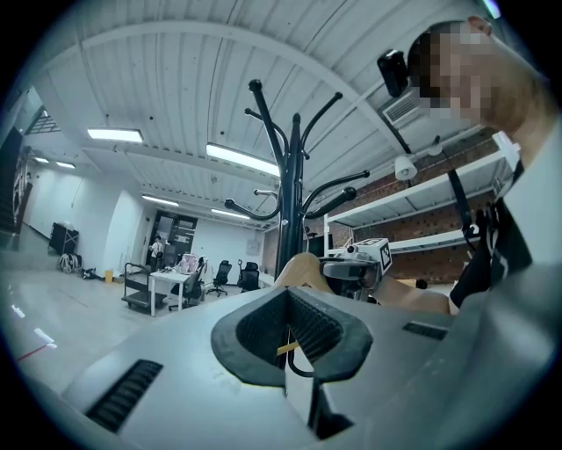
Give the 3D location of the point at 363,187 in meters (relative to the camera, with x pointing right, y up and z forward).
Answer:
(1.371, 0.619, 2.042)

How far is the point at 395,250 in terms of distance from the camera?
4.355 feet

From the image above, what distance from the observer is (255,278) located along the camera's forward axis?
2892 millimetres

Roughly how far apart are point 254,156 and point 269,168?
10.53 inches

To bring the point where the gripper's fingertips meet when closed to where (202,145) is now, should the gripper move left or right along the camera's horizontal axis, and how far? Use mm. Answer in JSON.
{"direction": "left", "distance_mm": 1328}

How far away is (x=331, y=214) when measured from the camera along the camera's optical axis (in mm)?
2608

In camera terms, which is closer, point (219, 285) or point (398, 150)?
point (398, 150)

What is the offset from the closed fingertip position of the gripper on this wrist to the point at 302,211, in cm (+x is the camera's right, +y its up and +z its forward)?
(3.0, 7.8, 15.2)

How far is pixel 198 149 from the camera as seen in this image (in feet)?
6.14

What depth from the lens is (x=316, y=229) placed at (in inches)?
114.44

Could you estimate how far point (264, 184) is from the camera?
97.84 inches

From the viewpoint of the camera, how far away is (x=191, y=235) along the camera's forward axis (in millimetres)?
4465

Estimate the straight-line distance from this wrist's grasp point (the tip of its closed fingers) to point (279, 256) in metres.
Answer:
0.14

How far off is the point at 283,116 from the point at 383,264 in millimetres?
1803

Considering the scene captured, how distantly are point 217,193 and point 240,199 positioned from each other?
0.67m

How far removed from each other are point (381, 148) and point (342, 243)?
1630 mm

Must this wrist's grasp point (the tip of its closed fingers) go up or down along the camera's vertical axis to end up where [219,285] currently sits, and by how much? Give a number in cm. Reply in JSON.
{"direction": "down", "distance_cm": 191.1}

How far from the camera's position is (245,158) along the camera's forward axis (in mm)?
1595

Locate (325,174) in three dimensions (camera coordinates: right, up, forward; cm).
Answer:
(79.6, 93.3, 236.8)

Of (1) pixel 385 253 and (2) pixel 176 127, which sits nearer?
(1) pixel 385 253

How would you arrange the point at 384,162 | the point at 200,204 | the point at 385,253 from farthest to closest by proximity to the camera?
the point at 200,204 → the point at 384,162 → the point at 385,253

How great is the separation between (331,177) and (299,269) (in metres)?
2.61

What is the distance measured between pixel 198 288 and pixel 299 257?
2916 mm

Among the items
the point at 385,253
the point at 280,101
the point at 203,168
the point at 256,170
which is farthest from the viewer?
the point at 256,170

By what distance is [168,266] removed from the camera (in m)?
2.11

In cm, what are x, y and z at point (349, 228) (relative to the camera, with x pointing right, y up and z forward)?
(109.5, -7.6, 207.7)

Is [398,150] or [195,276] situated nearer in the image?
[398,150]
